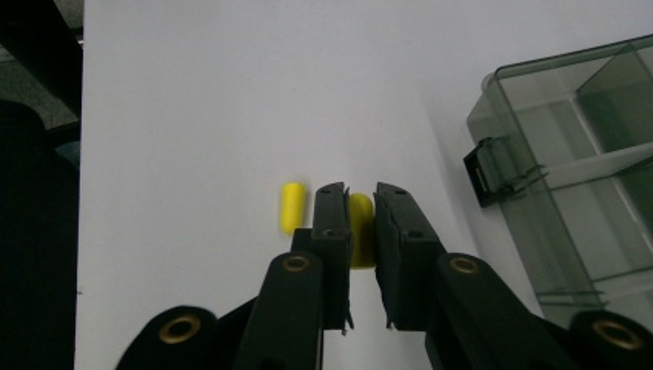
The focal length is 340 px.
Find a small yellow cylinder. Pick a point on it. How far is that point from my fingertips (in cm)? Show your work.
Where the fingertips would meet: at (352, 204), depth ≈ 11.2 cm
Small yellow cylinder: at (293, 190), depth ≈ 16.6 cm
Forward = object depth - fingertip depth = 16.6 - 11.2 = 5.4 cm
Right of the fingertips ≈ -2.5 cm
Down from the fingertips ≈ -0.4 cm
Total distance = sqrt(forward^2 + right^2 + down^2) = sqrt(5.4^2 + (-2.5)^2 + (-0.4)^2) = 6.0 cm
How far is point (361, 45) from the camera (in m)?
0.208
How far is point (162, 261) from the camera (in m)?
0.170
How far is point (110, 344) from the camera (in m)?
0.158
